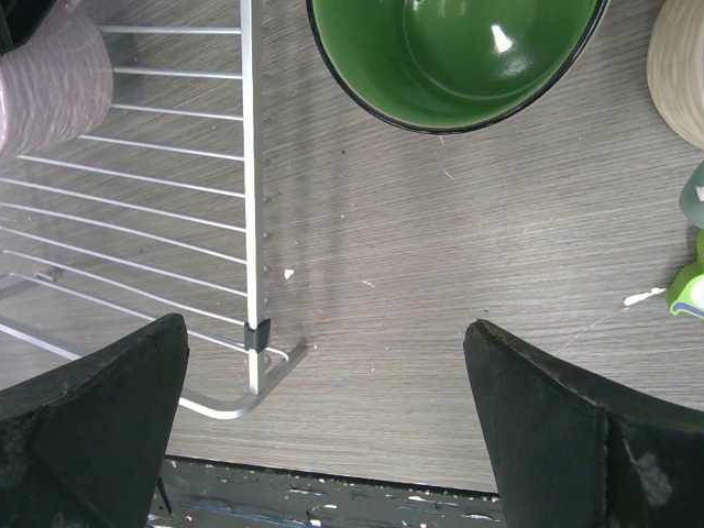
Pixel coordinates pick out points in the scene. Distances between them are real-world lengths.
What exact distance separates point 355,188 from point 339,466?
0.248 m

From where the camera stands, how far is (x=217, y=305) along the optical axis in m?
0.406

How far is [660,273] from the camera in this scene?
26.1 cm

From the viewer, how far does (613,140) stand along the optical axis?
0.816 feet

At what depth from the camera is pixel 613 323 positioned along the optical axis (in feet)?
0.918

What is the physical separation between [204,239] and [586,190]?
27.9 cm

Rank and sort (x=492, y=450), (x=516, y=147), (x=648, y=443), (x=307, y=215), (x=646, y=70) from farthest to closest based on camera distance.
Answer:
(x=307, y=215) → (x=516, y=147) → (x=646, y=70) → (x=492, y=450) → (x=648, y=443)

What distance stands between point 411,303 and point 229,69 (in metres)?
0.203

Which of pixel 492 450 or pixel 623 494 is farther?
pixel 492 450

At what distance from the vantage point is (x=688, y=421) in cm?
6.9

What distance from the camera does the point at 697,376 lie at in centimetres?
27.1

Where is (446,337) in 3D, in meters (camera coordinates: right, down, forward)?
(0.064, 0.050, 0.328)

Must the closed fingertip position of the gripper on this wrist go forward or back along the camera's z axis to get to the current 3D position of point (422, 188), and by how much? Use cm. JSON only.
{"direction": "forward", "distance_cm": 14.9}

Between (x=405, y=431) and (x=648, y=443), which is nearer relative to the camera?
(x=648, y=443)

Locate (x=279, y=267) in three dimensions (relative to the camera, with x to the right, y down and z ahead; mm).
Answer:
(-56, 3, 365)

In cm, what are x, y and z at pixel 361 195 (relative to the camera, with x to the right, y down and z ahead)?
(0.6, -4.5, 31.7)

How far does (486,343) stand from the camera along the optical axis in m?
0.130

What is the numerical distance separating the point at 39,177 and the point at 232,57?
0.262m

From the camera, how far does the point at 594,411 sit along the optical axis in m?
0.078

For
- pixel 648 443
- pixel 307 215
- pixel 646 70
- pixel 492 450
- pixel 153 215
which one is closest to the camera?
pixel 648 443

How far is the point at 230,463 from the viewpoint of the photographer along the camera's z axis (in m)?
0.483

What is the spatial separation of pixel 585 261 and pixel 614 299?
28 mm

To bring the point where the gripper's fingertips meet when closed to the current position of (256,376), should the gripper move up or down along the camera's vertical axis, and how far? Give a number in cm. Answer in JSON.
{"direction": "down", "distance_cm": 5.6}

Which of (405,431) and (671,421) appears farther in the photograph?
(405,431)

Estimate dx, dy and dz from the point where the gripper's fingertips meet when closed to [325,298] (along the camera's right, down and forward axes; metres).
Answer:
(-0.012, 0.006, 0.209)

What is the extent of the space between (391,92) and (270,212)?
17.2 centimetres

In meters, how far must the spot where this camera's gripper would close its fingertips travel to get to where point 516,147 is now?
0.177
